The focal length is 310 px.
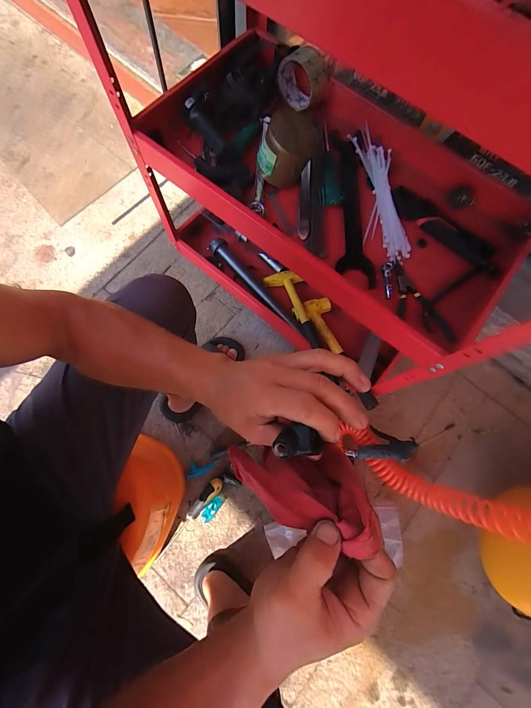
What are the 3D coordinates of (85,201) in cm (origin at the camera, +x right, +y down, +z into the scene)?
(-52.6, -44.4, 89.5)

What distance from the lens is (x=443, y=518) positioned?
0.762 meters

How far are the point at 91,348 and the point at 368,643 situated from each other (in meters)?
0.846

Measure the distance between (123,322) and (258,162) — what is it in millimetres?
387

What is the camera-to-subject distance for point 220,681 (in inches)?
8.51

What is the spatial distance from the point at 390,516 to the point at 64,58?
1666 millimetres

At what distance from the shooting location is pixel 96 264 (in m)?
0.881

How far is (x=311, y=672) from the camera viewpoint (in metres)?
0.660

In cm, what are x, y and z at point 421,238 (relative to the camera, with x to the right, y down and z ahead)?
(27.6, -20.5, 54.2)

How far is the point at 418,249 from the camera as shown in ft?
1.769

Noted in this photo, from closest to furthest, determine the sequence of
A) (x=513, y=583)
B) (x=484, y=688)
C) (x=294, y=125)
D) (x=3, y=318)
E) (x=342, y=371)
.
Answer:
(x=342, y=371)
(x=3, y=318)
(x=294, y=125)
(x=513, y=583)
(x=484, y=688)

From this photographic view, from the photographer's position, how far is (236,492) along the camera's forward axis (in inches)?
29.38

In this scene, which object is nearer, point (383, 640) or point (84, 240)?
point (383, 640)

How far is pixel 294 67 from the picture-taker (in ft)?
1.839

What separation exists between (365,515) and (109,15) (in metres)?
1.592

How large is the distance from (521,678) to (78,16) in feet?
4.554

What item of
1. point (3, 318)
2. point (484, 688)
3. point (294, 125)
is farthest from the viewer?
point (484, 688)

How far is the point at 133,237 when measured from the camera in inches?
35.67

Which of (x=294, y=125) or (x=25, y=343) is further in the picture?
(x=294, y=125)

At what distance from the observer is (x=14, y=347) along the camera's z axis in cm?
29.0

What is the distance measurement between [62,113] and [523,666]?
195.8 centimetres

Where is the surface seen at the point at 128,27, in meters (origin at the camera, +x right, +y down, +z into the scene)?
(-0.455, -1.088, 1.021)
